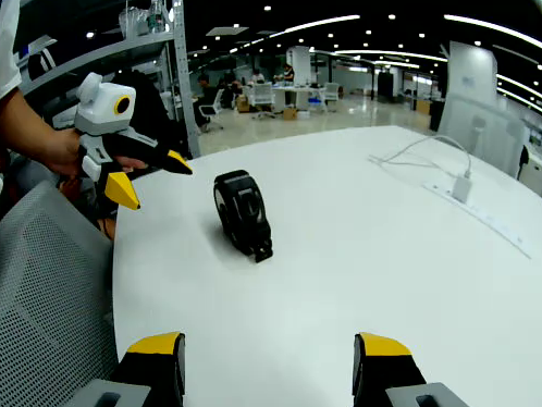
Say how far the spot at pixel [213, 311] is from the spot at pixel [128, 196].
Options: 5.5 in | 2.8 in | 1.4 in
5.5 in
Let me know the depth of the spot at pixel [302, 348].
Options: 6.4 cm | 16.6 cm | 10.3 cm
16.6 cm
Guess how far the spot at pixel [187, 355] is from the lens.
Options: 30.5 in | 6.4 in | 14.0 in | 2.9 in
6.4 in
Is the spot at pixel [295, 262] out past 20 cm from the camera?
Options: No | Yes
Yes
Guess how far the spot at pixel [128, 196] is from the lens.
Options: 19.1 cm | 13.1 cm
19.1 cm
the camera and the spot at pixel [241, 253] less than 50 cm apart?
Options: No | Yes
Yes
